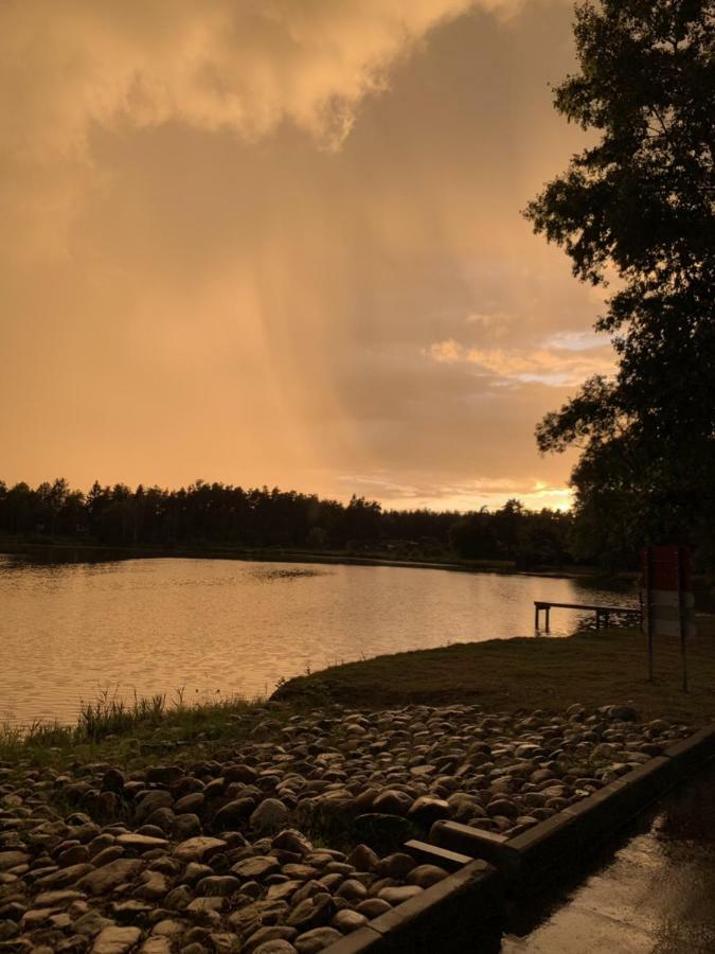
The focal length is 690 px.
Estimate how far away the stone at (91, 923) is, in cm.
403.1
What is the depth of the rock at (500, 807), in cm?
573.4
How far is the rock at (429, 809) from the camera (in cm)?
564.1
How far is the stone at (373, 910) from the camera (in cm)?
407.0
